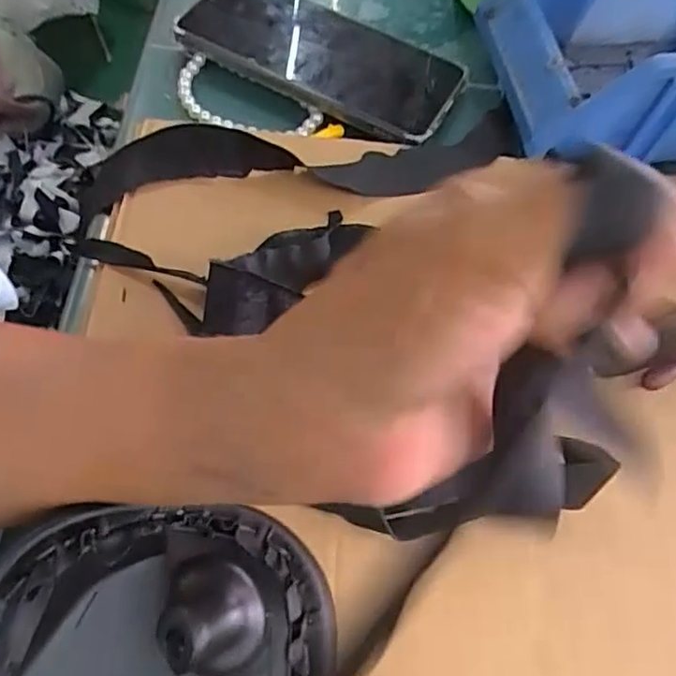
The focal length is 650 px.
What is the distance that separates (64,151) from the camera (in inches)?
48.29

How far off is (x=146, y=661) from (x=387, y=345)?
141 mm

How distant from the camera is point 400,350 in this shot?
14.2 centimetres

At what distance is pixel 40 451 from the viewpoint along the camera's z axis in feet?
0.638

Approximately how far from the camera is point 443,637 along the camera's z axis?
246mm

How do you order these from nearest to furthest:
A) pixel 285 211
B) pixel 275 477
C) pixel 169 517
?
pixel 275 477
pixel 169 517
pixel 285 211

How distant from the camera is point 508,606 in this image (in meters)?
0.248

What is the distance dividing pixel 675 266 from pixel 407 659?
180 mm

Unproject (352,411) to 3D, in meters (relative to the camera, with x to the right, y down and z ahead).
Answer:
(0.003, 0.017, 0.146)

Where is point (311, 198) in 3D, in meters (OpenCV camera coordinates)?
(-0.016, -0.072, 0.339)

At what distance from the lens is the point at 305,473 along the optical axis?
0.160m

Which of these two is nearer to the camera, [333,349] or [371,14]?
[333,349]

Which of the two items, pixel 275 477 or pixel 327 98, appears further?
pixel 327 98

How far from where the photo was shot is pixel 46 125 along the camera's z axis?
1.251 metres

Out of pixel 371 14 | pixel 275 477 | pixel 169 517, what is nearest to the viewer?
pixel 275 477

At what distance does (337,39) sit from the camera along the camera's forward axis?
39.4cm

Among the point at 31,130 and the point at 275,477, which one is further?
the point at 31,130

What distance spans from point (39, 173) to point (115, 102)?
38.3 centimetres

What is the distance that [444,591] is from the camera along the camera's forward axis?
249mm

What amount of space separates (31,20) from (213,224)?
1.378 metres

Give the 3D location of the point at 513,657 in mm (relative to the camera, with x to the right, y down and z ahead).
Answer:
(64, 120, 244)

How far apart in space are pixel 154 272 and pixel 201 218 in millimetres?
52

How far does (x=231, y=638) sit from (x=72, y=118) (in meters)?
1.382
